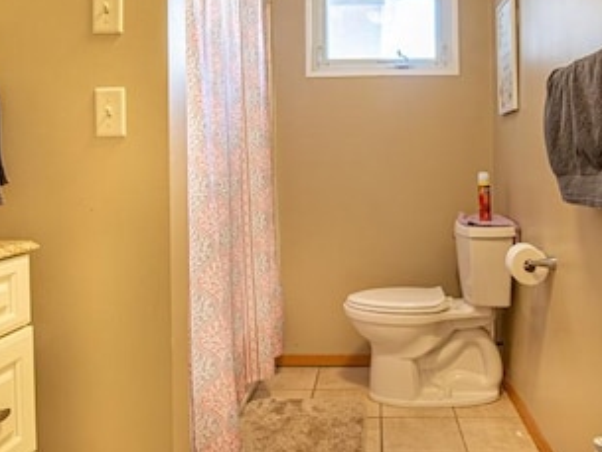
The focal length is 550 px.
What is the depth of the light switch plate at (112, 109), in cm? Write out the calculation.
Edge pixels: (110, 86), (110, 138)
True size ≈ 12.5 cm
Apparent size = 138 - 86 = 52 px
Depth = focal length · true size / apparent size = 550 · 12.5 / 52 = 132.2 cm
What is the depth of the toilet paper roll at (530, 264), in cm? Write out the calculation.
Edge pixels: (507, 251), (547, 278)
True size ≈ 15.7 cm
Apparent size = √((547 - 507)² + (278 - 251)²) = 48 px
Depth = focal length · true size / apparent size = 550 · 15.7 / 48 = 179.9 cm
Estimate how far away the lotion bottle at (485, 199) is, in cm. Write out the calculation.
Edge pixels: (483, 170), (485, 222)
True size ≈ 22.9 cm
Apparent size = √((485 - 483)² + (222 - 170)²) = 52 px
Depth = focal length · true size / apparent size = 550 · 22.9 / 52 = 242.2 cm
